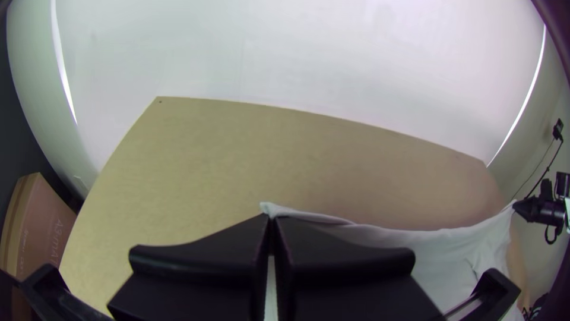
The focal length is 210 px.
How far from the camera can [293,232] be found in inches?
2.69

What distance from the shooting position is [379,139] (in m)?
0.434

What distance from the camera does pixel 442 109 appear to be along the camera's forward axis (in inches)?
17.34

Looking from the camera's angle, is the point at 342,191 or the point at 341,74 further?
the point at 341,74

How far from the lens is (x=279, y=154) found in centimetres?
34.8

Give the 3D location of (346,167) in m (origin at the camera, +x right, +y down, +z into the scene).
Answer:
(0.132, 0.009, 0.350)

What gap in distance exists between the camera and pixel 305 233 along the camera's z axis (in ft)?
0.219

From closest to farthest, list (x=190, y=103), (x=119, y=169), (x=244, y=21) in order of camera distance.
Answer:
(x=119, y=169)
(x=244, y=21)
(x=190, y=103)

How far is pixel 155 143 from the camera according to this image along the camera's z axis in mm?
321

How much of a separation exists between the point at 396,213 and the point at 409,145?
251 mm

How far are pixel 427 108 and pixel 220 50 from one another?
21.92 inches

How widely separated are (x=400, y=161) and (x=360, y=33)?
29.0 centimetres

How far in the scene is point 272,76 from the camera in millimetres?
414

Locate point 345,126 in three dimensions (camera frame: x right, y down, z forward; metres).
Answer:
(0.166, -0.082, 0.441)

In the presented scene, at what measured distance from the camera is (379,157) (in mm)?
388

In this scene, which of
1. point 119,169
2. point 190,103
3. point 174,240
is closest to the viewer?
point 174,240

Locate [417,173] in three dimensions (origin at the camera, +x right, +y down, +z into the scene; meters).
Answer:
(0.323, 0.023, 0.375)

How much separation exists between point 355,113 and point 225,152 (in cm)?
33.5

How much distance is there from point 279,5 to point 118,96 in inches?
17.97

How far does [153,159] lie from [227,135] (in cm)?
13.8

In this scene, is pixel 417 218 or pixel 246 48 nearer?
pixel 417 218

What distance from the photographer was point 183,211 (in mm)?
246

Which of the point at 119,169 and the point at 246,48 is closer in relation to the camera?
the point at 119,169
